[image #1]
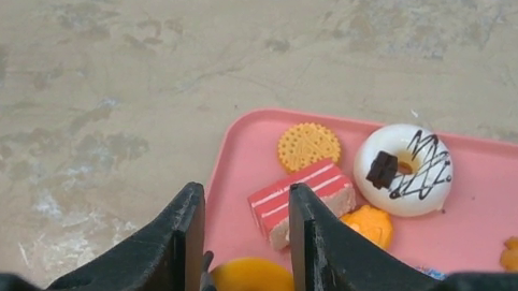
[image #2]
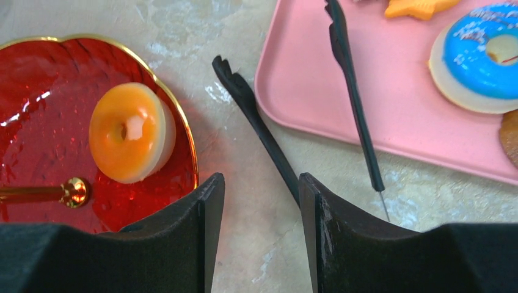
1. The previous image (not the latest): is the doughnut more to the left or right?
right
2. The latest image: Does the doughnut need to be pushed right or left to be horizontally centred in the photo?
right
